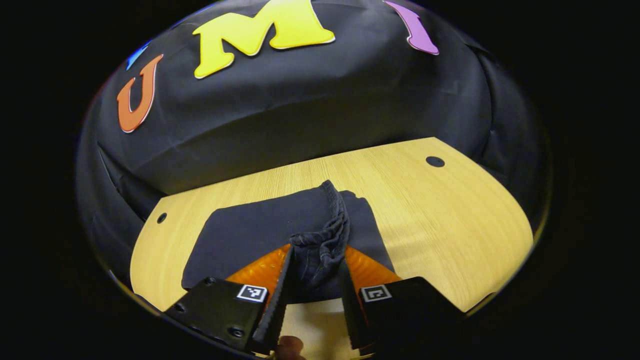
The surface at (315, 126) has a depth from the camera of 13.5 in.
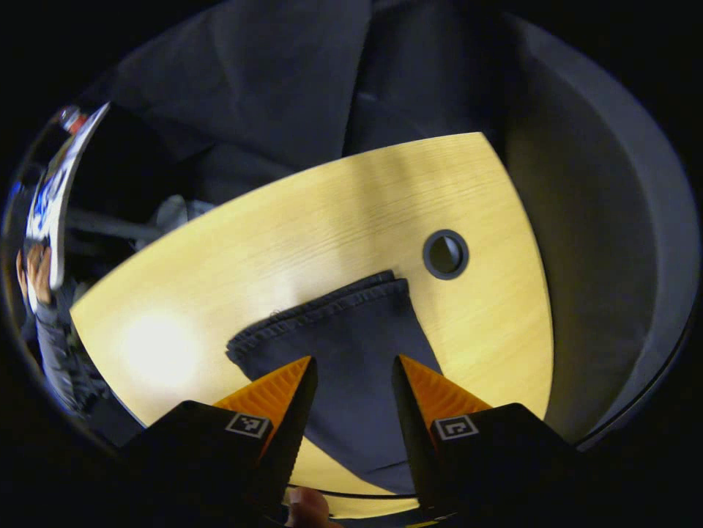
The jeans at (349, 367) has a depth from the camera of 7.6 in.
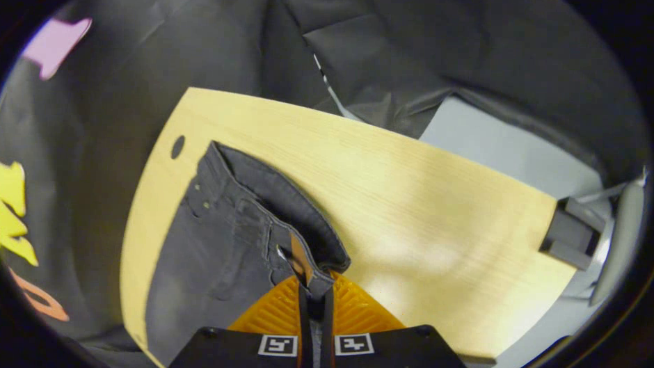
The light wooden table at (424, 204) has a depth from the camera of 6.7 in.
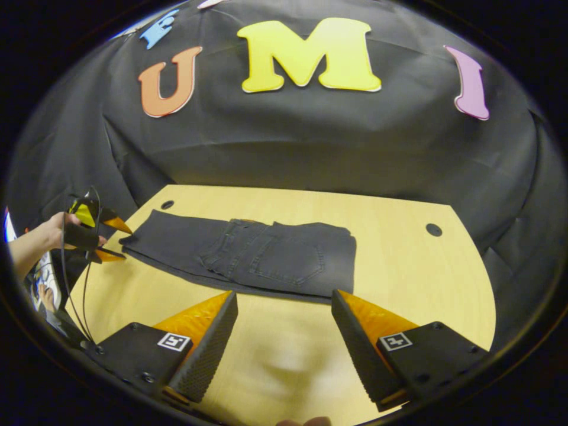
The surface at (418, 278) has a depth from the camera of 12.0 in.
